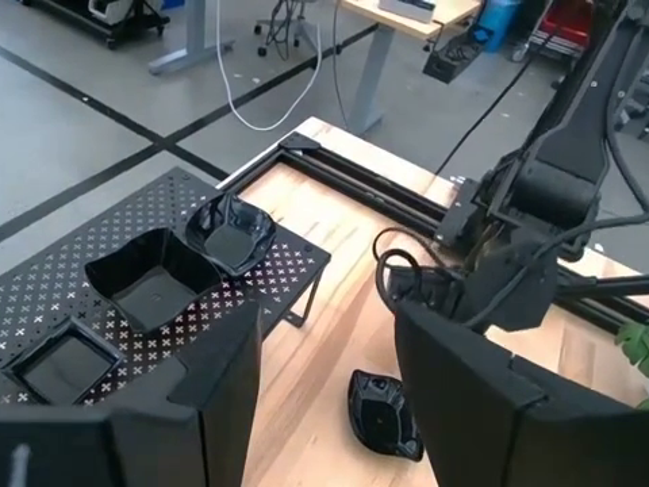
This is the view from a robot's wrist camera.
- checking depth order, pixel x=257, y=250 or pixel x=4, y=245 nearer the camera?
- pixel x=257, y=250
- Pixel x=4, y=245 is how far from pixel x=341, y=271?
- 1.474 meters
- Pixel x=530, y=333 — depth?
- 0.637 meters
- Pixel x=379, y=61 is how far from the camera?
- 2.180 meters
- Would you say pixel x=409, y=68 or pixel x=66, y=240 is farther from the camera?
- pixel x=409, y=68
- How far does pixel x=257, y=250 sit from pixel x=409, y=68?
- 3.305 meters
